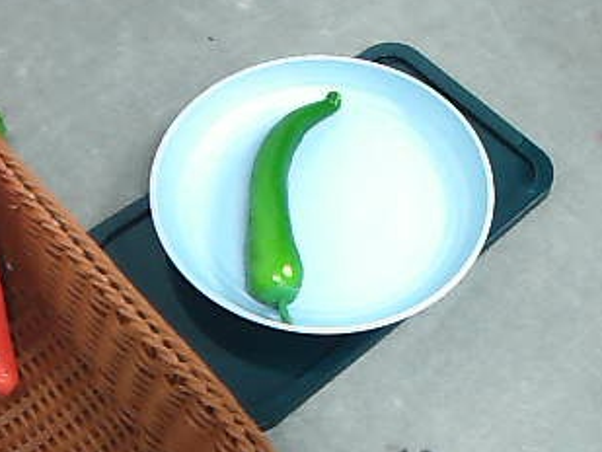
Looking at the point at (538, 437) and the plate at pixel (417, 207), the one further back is the plate at pixel (417, 207).
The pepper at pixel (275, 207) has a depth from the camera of 52.8 cm.
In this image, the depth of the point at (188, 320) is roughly 50.7 cm.
